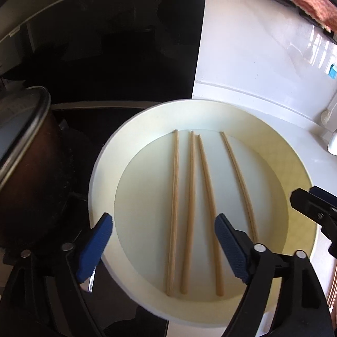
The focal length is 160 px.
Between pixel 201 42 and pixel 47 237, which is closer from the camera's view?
pixel 47 237

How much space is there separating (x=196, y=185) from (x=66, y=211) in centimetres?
16.6

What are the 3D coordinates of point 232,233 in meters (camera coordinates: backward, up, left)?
(-0.082, -0.038, -0.037)

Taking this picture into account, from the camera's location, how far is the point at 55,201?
4.85 inches

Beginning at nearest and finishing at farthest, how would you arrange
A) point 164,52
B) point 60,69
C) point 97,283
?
point 97,283, point 164,52, point 60,69

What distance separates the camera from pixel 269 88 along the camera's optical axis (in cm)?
32.4

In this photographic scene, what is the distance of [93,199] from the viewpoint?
13.5cm

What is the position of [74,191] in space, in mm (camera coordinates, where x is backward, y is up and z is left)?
(-161, -26, 109)

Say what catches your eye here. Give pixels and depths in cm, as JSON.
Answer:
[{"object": "white bowl", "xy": [101, 186], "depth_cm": 15.9}]

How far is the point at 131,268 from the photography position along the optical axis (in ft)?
0.468

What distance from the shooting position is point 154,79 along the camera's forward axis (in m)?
0.286

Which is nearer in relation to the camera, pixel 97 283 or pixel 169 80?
pixel 97 283

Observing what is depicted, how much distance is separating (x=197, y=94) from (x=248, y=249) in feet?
1.271

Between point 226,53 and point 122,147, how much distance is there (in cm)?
32.0

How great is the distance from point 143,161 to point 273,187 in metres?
0.211

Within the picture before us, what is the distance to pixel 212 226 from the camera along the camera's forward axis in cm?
18.0

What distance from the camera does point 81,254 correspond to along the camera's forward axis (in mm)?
63

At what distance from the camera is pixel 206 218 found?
0.185m
